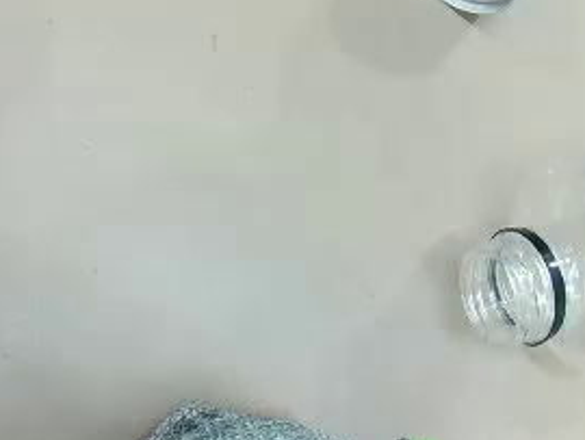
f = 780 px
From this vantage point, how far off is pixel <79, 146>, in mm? 265 mm.
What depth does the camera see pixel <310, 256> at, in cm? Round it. 28 cm.
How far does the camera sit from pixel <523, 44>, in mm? 331 mm.
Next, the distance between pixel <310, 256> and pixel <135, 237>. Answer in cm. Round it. 6 cm.
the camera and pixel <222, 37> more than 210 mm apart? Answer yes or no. Yes.
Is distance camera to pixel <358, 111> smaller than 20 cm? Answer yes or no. No.
